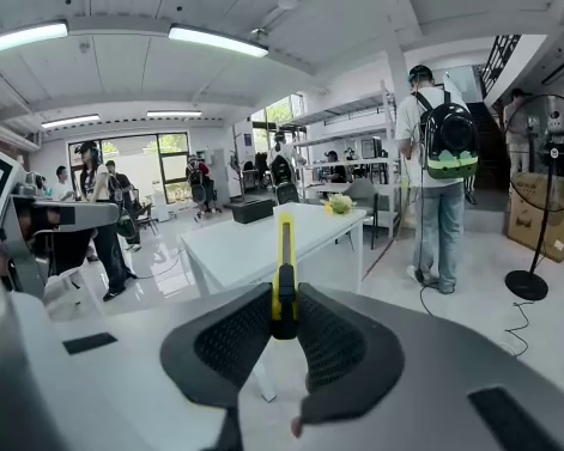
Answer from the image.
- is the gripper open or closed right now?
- closed or nearly closed, around something yellow
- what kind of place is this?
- a bright indoor workspace with a shiny white floor
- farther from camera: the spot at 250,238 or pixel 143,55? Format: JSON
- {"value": "pixel 143,55"}
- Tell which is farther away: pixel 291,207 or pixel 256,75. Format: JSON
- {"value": "pixel 256,75"}
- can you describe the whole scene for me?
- a gripper with black textured fingers is in front, with a yellow and black object between its tips and a white table just beyond. several people are standing around a bright room, some wearing backpacks, including one on the right in a white t-shirt and jeans. there are metal shelves and windows at the back, and a black fan by a cardboard box on the right.
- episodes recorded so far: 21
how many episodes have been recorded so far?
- 21 episodes have been recorded so far.
